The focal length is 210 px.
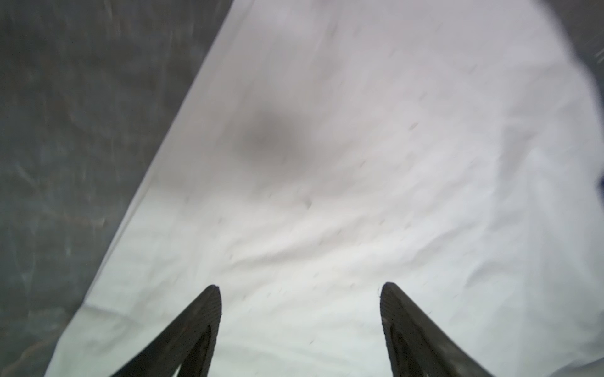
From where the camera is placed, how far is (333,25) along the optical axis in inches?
6.27

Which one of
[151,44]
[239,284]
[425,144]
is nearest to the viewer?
[151,44]

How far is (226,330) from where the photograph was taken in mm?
164

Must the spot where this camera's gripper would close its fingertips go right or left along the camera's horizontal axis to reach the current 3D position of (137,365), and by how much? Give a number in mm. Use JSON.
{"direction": "left", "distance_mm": 43}

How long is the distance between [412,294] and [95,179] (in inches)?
10.56

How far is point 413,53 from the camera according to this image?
177mm

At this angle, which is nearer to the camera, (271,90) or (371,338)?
(271,90)

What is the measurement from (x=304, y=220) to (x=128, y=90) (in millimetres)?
145

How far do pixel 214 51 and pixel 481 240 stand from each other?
290mm

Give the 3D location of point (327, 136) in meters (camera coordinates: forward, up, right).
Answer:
(0.166, 0.033, 0.020)

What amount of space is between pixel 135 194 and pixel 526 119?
1.161ft

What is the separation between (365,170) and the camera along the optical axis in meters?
0.177

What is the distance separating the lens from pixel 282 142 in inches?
6.26

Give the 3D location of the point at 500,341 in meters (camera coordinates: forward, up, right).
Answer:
(0.239, -0.171, 0.225)

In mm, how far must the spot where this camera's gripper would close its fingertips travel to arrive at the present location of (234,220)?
83

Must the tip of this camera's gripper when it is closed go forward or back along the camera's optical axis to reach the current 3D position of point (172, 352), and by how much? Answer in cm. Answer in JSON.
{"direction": "back", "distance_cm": 3.4}

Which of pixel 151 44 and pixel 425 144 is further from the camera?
pixel 425 144

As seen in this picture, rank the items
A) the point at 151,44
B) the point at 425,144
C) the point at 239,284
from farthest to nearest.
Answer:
the point at 425,144 → the point at 239,284 → the point at 151,44

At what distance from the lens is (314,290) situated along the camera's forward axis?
17.7 centimetres

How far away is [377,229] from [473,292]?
0.455 ft

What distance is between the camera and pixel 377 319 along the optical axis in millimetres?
196

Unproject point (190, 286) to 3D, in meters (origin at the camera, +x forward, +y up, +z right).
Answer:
(0.155, -0.073, -0.082)

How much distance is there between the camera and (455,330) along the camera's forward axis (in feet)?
0.725

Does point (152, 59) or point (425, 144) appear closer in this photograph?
point (152, 59)

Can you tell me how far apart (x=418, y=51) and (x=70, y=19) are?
0.241m

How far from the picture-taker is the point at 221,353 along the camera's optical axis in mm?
165

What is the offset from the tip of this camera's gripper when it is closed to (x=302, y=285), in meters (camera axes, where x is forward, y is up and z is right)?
(0.081, -0.030, 0.002)
